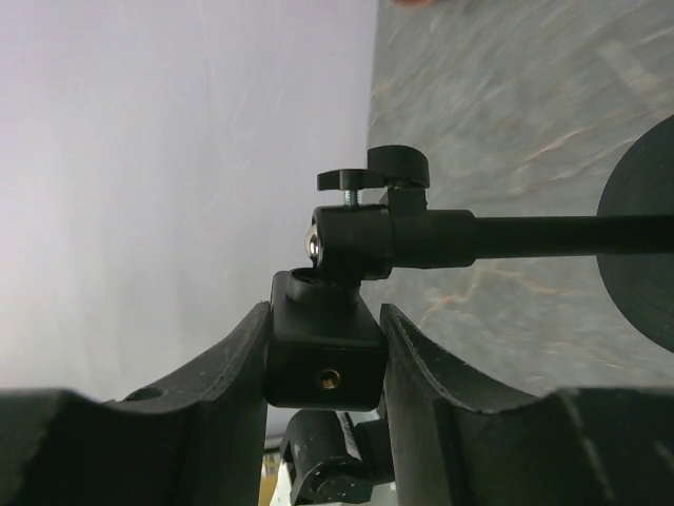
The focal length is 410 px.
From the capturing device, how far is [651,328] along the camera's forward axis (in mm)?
192

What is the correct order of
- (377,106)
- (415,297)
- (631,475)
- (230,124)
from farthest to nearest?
(230,124)
(377,106)
(415,297)
(631,475)

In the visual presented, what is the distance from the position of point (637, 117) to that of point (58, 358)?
0.733 meters

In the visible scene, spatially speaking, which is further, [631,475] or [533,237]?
[533,237]

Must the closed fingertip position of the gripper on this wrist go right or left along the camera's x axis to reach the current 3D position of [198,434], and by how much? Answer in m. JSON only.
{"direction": "left", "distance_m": 0.017}

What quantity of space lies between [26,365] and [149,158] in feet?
1.168

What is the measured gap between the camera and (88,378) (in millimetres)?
635

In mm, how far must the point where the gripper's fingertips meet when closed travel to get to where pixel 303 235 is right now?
517

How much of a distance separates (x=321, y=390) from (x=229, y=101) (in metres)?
0.529

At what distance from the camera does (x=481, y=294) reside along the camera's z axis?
34.2 centimetres

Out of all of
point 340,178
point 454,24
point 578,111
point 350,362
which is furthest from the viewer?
point 454,24

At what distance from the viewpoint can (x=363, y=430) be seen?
423 millimetres

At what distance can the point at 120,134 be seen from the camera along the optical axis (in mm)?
537

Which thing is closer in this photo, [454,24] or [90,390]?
[454,24]

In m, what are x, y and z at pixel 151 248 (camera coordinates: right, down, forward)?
(-0.268, -0.008, 0.598)

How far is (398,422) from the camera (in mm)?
97

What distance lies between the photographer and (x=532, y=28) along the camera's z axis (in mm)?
280

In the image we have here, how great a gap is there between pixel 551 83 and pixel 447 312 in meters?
0.212

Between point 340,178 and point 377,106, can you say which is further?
point 377,106

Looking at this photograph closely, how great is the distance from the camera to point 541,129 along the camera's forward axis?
276 mm

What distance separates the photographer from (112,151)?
1.774 feet

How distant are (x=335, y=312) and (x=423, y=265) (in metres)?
0.038

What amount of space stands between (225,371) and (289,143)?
0.556 metres

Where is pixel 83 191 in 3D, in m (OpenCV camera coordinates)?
(-0.337, -0.084, 0.546)

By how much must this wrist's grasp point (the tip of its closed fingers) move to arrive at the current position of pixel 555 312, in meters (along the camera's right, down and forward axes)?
(0.147, 0.018, 0.121)

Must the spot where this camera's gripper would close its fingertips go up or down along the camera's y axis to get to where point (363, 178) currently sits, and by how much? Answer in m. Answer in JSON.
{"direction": "up", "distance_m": 0.047}

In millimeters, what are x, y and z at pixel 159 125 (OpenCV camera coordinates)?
(-235, -172, 548)
